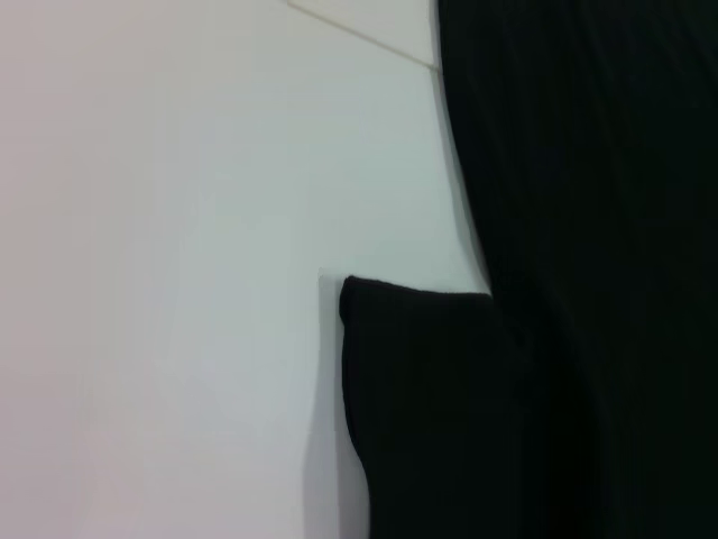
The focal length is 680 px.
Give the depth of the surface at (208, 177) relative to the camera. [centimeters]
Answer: 25.3
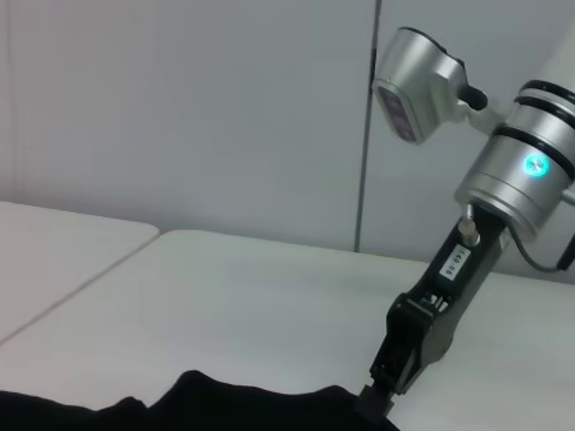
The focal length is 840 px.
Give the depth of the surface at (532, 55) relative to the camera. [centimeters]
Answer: 74.2
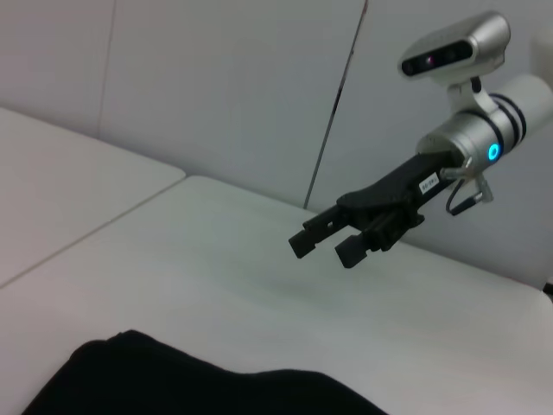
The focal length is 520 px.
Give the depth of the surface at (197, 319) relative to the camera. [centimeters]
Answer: 50.5
